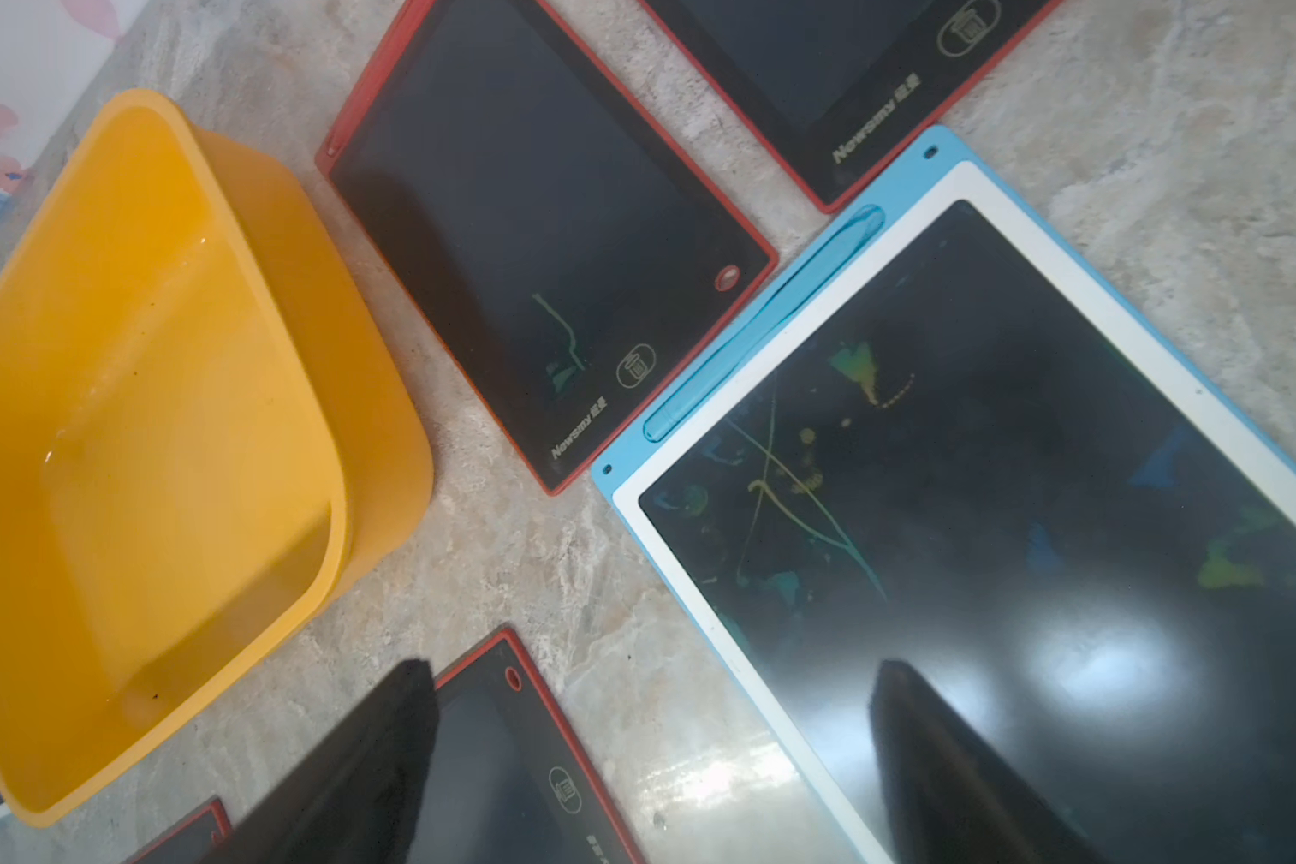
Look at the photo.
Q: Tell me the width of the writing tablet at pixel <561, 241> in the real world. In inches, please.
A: I'd say 5.7 in.
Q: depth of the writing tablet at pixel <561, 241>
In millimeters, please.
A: Close to 263 mm.
